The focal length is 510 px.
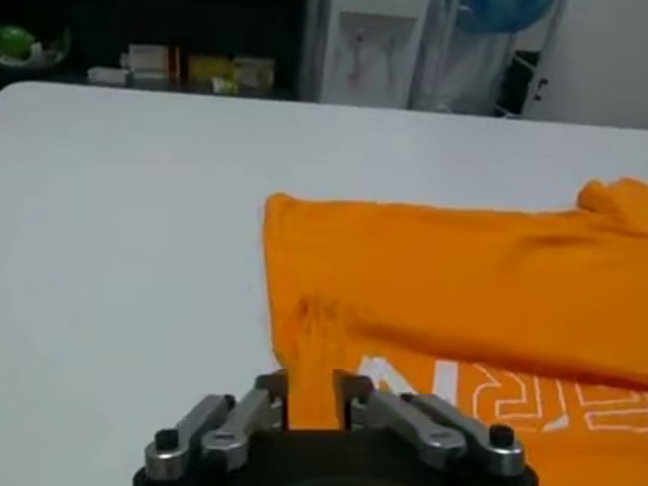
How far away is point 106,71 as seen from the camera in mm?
1733

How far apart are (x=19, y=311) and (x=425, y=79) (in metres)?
1.96

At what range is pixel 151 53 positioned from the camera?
1.78 metres

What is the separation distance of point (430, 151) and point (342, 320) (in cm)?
34.5

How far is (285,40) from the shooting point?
1893mm

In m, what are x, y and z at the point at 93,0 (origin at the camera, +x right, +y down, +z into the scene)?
(-0.821, -0.859, 1.765)

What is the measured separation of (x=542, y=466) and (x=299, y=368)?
5.36 inches

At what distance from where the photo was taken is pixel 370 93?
1.71m

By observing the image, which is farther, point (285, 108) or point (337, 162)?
point (285, 108)

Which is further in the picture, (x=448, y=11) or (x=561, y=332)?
(x=448, y=11)

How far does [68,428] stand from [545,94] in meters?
2.26

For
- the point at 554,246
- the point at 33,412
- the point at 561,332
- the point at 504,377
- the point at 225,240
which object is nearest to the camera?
the point at 33,412

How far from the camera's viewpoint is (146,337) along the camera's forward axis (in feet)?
1.00

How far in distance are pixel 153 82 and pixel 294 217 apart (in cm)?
156.1

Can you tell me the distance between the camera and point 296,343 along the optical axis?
1.015ft

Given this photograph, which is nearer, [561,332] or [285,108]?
[561,332]

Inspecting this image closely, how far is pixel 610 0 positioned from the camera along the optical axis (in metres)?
1.96

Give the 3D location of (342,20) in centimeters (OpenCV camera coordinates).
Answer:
(5.3, -67.1, 155.7)

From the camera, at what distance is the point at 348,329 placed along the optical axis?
0.33 meters

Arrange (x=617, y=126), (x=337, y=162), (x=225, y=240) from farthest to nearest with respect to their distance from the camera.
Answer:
(x=617, y=126)
(x=337, y=162)
(x=225, y=240)

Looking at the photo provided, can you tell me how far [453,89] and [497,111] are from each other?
0.20 metres

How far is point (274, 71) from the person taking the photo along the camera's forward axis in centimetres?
191.4

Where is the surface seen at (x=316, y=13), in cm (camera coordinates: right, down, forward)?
(-2.9, -75.4, 168.5)
